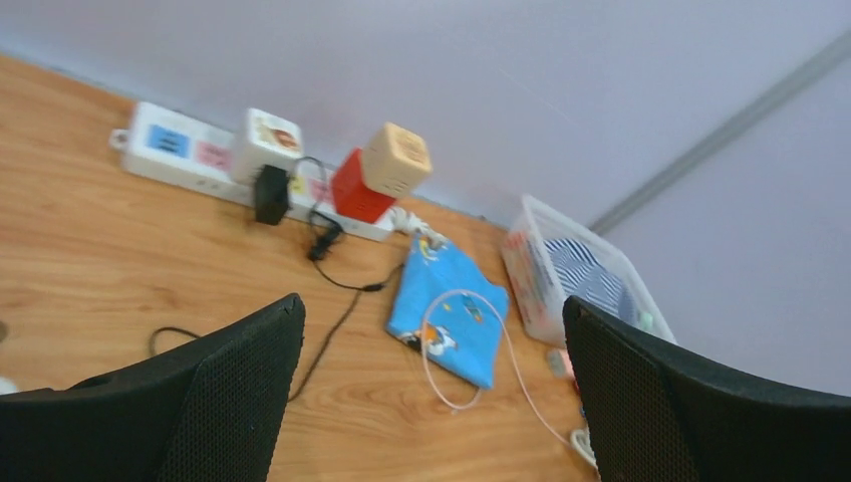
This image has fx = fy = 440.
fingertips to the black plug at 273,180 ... 32.6 centimeters
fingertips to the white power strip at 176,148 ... 38.6 centimeters
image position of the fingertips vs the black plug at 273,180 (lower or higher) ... lower
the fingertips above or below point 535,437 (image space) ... above
